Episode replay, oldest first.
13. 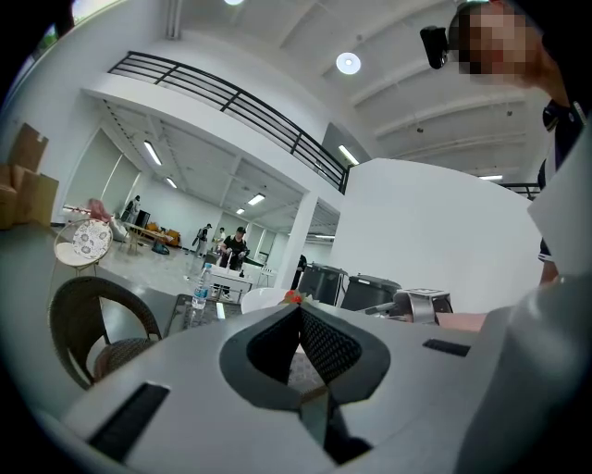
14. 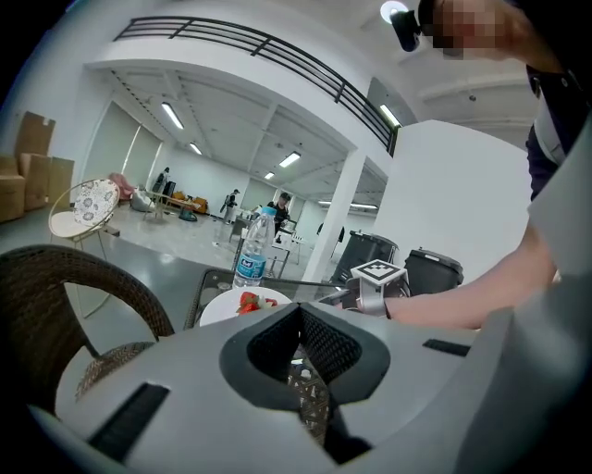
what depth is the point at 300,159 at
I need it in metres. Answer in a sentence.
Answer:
Relative to the camera, the point at 300,159 sits at a depth of 3.43 meters.
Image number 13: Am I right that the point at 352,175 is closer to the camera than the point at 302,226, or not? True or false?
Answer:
false
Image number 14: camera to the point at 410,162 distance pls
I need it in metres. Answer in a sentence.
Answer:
The point at 410,162 is at a depth of 1.88 meters.
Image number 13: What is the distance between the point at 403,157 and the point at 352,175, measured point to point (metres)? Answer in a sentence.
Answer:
distance from the point at 403,157 to the point at 352,175 is roughly 2.74 meters
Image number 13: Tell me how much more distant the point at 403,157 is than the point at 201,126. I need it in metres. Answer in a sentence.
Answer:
Relative to the camera, the point at 403,157 is deeper than the point at 201,126 by 2.34 meters.
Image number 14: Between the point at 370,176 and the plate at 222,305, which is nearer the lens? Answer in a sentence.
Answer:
The nearer to the camera, of the plate at 222,305 and the point at 370,176, is the plate at 222,305.
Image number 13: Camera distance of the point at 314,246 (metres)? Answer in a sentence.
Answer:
Along the camera's viewing axis, the point at 314,246 is 6.06 meters out.
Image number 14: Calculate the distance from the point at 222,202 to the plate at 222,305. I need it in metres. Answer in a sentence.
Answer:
In the real scene, the point at 222,202 and the plate at 222,305 are separated by 5.64 meters, point to point.
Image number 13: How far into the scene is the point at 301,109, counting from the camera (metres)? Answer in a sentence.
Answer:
The range from the camera to the point at 301,109 is 2.59 meters.
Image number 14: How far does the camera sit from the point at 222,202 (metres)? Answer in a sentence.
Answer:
The point at 222,202 lies at roughly 4.92 meters from the camera.
